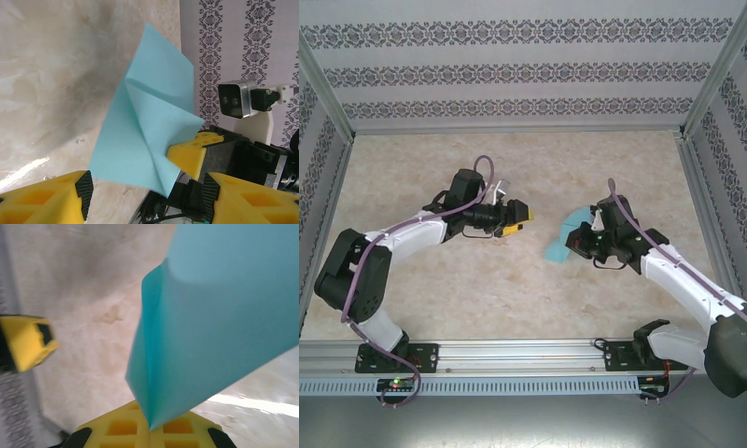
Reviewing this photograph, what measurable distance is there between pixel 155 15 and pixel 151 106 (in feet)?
0.981

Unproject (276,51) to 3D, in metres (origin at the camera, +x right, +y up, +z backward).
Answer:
(0.373, 0.178, -0.522)

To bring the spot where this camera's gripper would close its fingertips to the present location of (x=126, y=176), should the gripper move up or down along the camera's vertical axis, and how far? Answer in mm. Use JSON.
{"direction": "down", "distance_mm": 31}

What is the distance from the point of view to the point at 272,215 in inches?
2.26

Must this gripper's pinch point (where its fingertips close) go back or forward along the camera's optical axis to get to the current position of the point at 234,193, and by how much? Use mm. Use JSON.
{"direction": "back", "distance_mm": 26}

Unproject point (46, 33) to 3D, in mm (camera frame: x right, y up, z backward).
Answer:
(-102, 81, -185)

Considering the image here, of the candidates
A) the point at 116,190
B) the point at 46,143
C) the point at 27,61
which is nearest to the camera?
the point at 27,61

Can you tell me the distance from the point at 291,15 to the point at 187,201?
54.9cm

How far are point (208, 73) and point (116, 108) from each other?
52.6 centimetres

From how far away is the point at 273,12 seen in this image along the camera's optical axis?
1.623 ft

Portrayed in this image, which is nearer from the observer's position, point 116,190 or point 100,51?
point 100,51

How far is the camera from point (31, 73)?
175 millimetres

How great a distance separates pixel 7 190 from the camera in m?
0.165

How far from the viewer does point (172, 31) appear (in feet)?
1.591

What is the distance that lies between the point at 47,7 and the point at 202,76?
54.2 cm

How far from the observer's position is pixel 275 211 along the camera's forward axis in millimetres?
58

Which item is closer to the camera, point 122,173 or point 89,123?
point 122,173

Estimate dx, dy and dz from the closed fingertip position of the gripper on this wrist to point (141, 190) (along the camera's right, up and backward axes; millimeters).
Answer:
(-12, -133, -304)

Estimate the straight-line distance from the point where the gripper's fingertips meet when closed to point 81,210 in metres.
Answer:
0.033

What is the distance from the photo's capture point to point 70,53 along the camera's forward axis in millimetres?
212

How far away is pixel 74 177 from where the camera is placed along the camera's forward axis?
8.1cm

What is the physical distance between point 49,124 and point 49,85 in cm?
4.2

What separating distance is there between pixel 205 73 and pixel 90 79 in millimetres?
484

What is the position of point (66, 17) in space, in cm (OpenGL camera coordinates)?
(-9.0, 10.8, -20.4)

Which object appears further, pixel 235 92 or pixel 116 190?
pixel 116 190

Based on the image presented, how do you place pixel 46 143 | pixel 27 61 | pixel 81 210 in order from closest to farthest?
1. pixel 81 210
2. pixel 27 61
3. pixel 46 143

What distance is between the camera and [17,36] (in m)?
0.162
